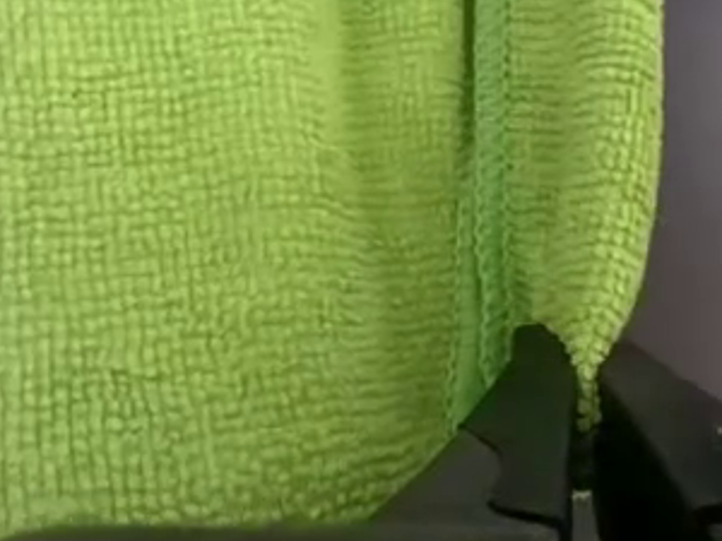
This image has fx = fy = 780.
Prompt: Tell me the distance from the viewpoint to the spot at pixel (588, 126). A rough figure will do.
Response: approx. 11 cm

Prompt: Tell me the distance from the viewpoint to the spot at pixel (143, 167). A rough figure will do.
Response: approx. 11 cm

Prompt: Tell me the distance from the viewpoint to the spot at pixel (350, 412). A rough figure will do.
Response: approx. 11 cm

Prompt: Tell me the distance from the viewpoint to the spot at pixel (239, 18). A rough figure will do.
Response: approx. 12 cm

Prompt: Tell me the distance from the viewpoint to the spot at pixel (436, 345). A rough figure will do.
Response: approx. 12 cm

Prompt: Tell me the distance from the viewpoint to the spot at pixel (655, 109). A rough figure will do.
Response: approx. 11 cm

